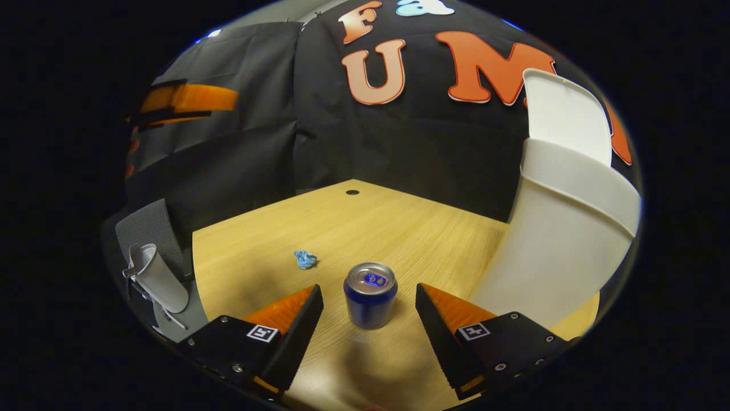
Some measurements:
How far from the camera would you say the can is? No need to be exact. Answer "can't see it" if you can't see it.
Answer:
17 cm
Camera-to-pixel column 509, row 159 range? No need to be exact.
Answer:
36 cm
